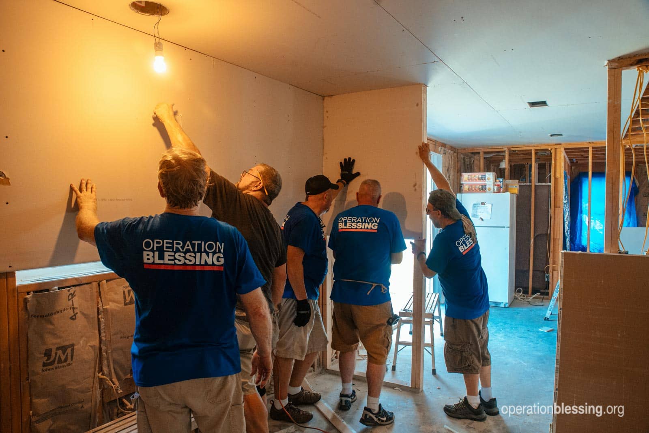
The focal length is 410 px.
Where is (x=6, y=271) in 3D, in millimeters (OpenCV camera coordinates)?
(-1202, 209, 1539)

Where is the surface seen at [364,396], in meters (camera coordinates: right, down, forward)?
(0.29, 1.31, 2.96)

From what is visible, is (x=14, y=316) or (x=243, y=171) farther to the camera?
(x=243, y=171)

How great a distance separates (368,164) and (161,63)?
1.66m

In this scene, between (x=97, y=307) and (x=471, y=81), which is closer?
(x=97, y=307)

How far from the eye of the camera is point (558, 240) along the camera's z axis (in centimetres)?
584

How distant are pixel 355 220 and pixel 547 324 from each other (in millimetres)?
3459

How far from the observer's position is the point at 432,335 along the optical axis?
3473 mm

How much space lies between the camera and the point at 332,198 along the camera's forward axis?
2.94 m

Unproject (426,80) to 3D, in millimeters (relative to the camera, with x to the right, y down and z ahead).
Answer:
(707, -942, 2830)

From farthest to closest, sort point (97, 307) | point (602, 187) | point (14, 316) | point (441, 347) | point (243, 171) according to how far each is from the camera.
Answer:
point (602, 187) → point (441, 347) → point (243, 171) → point (97, 307) → point (14, 316)

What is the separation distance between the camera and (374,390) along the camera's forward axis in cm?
259

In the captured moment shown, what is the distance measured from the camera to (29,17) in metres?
1.56

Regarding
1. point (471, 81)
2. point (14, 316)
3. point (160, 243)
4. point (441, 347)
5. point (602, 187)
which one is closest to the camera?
point (160, 243)

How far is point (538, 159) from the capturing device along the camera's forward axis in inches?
253

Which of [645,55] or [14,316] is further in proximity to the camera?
[645,55]

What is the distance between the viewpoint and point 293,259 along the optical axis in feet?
8.00

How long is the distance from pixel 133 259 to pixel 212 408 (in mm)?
584

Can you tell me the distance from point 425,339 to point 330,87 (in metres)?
2.76

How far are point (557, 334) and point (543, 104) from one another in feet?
7.49

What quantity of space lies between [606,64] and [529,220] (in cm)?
403

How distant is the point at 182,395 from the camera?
4.46 feet

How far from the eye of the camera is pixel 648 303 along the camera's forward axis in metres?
1.84
